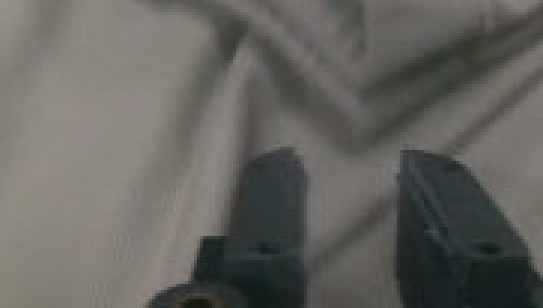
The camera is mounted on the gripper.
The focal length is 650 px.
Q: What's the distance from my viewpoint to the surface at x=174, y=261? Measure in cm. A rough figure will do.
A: about 11cm
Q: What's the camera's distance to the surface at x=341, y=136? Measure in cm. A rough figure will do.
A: about 12cm
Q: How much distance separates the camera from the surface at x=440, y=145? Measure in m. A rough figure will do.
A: about 0.12m
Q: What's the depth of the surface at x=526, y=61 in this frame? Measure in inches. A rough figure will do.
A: about 5in
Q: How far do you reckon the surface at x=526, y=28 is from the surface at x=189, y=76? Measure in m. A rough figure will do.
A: about 0.07m
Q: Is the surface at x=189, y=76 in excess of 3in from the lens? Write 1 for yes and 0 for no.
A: 1
